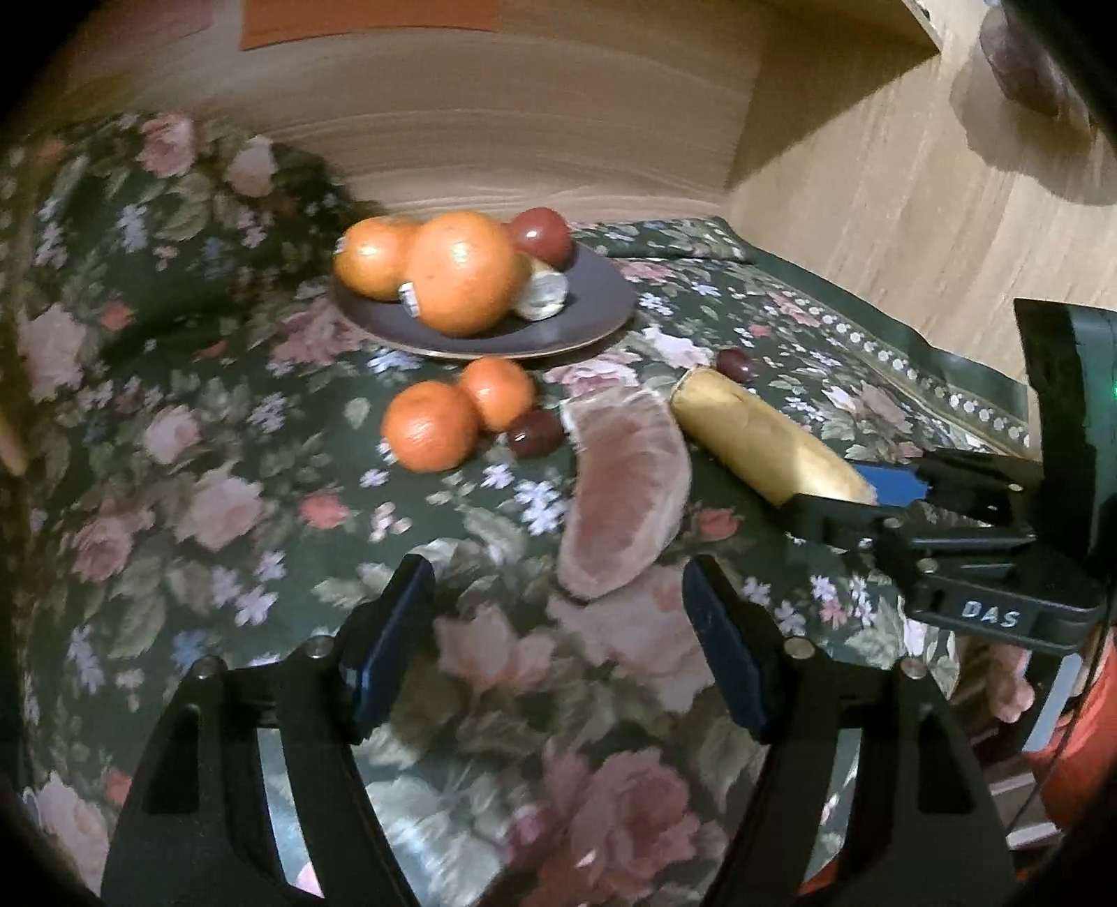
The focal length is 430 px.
For someone behind the camera facing the same way, is the floral cloth at (215, 492) on their left-hand side? Yes
Explaining to a person looking back at the camera: is the peeled pink pomelo segment on their left or right relative to the big orange at (428, 426)? Left
Scanning the picture left to right like English text, which would you reach first, the big orange at (428, 426) or the peeled pink pomelo segment? The big orange
Is the right half of the image free of the part of the floral cloth at (215, 492)? Yes
